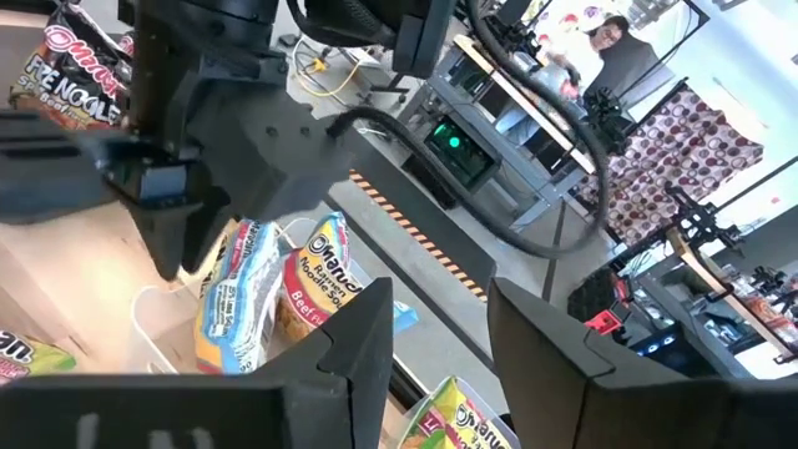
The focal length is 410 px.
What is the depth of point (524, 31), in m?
2.84
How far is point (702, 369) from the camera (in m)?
2.62
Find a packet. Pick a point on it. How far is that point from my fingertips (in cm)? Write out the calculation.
Where the fingertips would meet: at (443, 294), depth: about 10.9 cm
Packet: at (242, 282), depth: about 30.1 cm
Ahead = object depth - fingertip depth = 30.1 - 10.9 = 19.2 cm
Right of the fingertips: about -13.2 cm
Down from the fingertips: about 2.4 cm
Distance = sqrt(ahead^2 + right^2 + down^2) = sqrt(19.2^2 + (-13.2)^2 + 2.4^2) = 23.4 cm
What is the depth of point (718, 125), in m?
3.20
